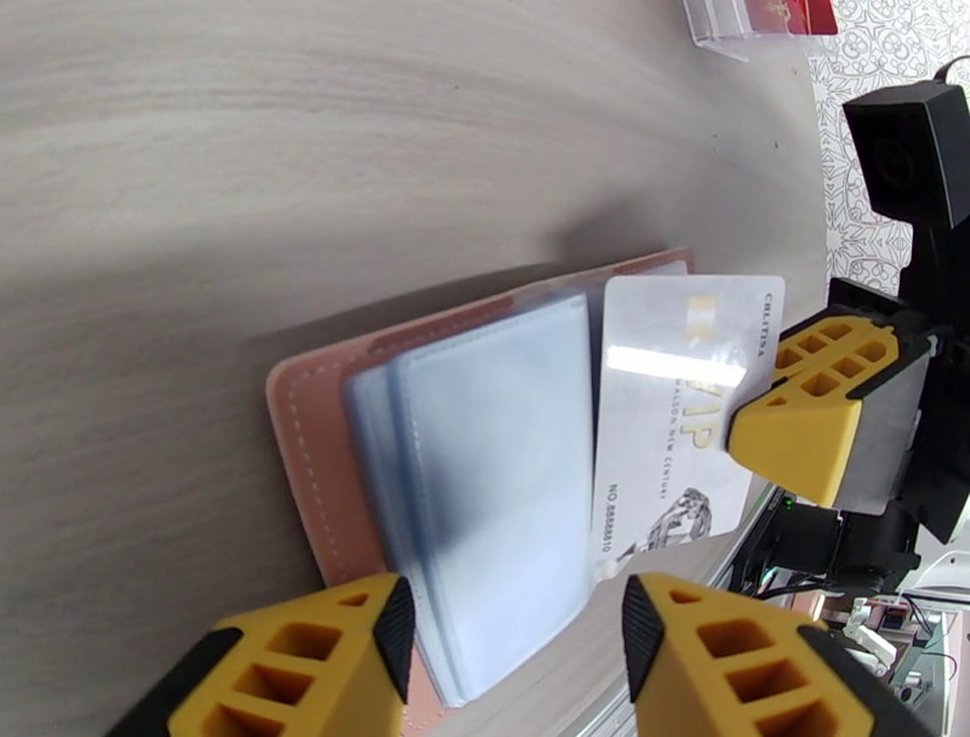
For the white card at 673,400 to stay on its side of the gripper but get farther away, must it move right or left in the camera's view?
Right.

Which way must the camera pan, right or left, for the white card at 673,400 to arrive at the middle of the frame?
Right.

